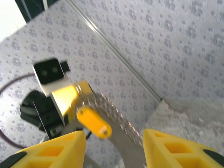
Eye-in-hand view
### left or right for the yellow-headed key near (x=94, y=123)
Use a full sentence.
To grasp the yellow-headed key near (x=94, y=123), the jaws have to slide left.

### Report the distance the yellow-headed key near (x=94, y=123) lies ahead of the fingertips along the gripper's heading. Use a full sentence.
Along where the gripper points, the separation between its tips and the yellow-headed key near (x=94, y=123) is 60mm.

